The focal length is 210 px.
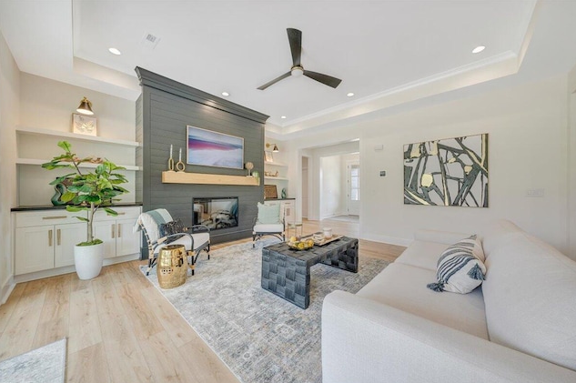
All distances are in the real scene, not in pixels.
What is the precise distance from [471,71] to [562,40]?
95 centimetres

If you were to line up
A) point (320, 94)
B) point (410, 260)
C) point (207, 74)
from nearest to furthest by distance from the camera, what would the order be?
point (410, 260) → point (207, 74) → point (320, 94)

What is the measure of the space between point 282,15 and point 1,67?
2836 mm

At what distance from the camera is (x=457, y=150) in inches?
145

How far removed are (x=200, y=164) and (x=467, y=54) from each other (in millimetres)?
4465

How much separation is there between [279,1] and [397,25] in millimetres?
1315

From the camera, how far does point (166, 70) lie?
3.31 m

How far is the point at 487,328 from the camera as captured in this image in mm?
1041

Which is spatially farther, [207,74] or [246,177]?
[246,177]

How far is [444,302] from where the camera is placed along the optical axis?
131 cm

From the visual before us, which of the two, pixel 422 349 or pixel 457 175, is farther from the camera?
pixel 457 175

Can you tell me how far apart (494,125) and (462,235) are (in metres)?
2.25

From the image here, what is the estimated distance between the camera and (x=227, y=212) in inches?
182

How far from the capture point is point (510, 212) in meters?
3.31

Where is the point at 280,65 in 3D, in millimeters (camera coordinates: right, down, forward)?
(-107, -1845, 3138)

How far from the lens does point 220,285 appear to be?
2467 millimetres

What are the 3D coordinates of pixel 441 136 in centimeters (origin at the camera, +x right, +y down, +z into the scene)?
(275, -98, 386)

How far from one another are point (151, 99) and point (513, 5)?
15.2ft

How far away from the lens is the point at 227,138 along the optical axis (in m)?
4.55

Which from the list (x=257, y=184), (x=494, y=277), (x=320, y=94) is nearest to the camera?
(x=494, y=277)

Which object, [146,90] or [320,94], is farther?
[320,94]

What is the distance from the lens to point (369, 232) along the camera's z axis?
188 inches

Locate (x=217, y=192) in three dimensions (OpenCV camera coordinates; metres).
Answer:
(-1.45, 0.02, 4.46)
